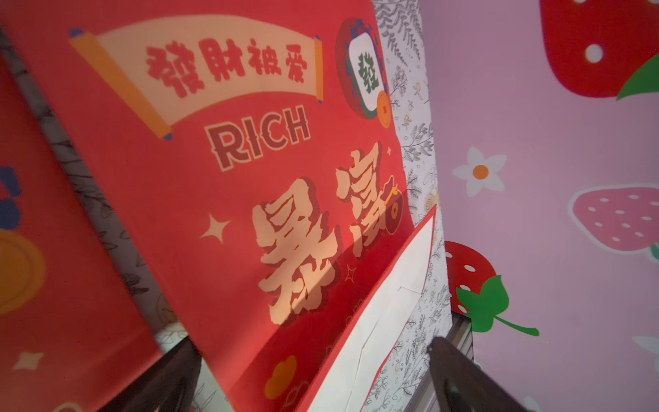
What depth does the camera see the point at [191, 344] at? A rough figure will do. about 8cm
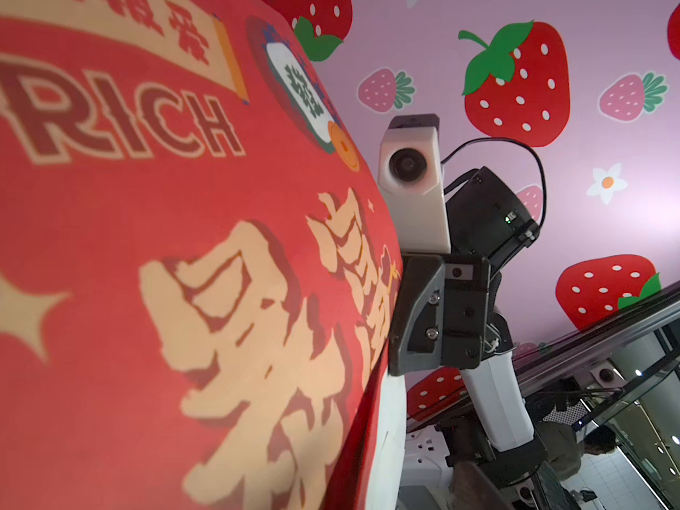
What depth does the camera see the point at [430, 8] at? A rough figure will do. about 59cm
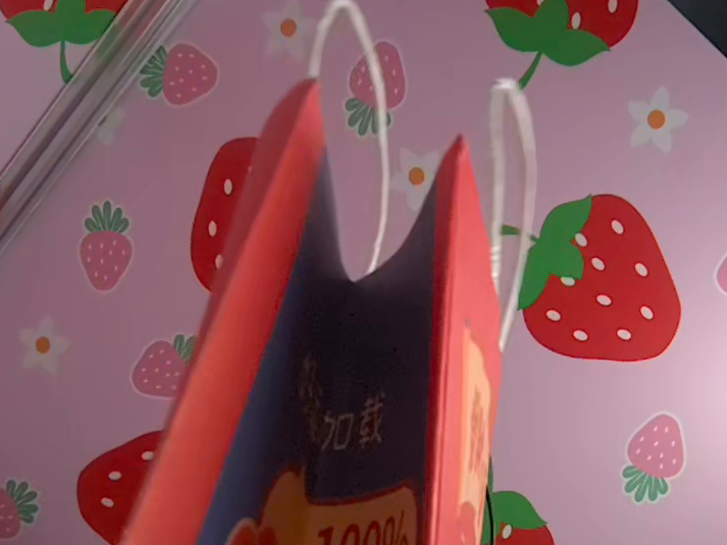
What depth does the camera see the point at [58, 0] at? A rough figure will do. about 76cm
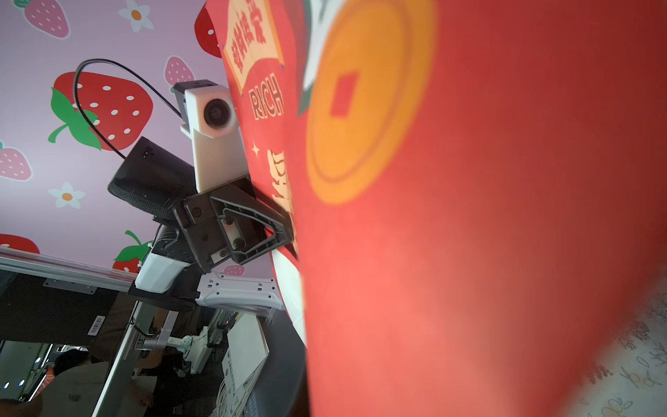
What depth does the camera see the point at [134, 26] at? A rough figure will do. about 54cm
